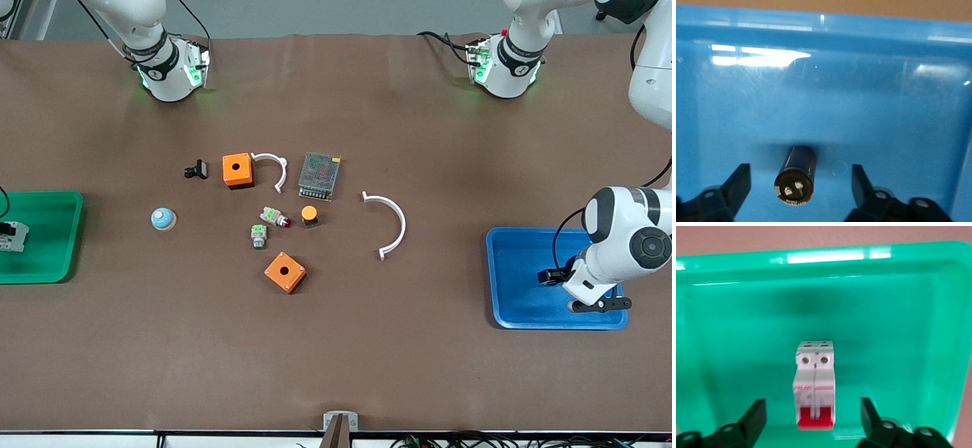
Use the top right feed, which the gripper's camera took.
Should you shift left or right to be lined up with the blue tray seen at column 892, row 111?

right

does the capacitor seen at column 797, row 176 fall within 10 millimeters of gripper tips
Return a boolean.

false

